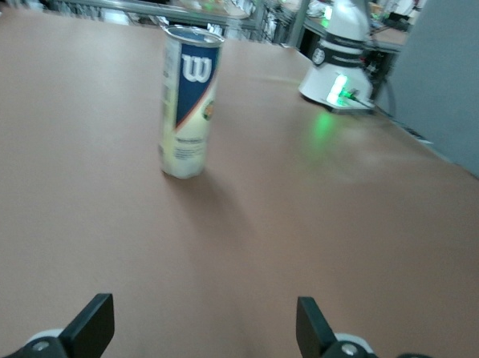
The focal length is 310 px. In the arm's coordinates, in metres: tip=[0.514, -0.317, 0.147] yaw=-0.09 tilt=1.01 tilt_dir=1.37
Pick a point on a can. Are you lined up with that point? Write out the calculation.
Can: at (191, 105)
Where the gripper would land, going straight down: below the image
Gap right in the image ≈ -0.032 m
Gap up in the image ≈ 0.316 m
Image right, in the arm's axes = (cos(yaw), sin(yaw)) = (cos(-0.09), sin(-0.09)) = (0.996, -0.090)
Image up, in the arm's axes = (-sin(yaw), cos(yaw)) = (0.090, 0.996)
Move = gap right * image right + gap up * image up = -0.032 * (0.996, -0.090) + 0.316 * (0.090, 0.996) = (-0.003, 0.318) m
New position = tip + move = (0.514, -0.317) + (-0.003, 0.318) = (0.511, 0.001) m
Distance to move = sqrt((-0.003)^2 + 0.318^2) = 0.318 m
Lined up (within 0.02 m)? 0.318 >= 0.02, so no
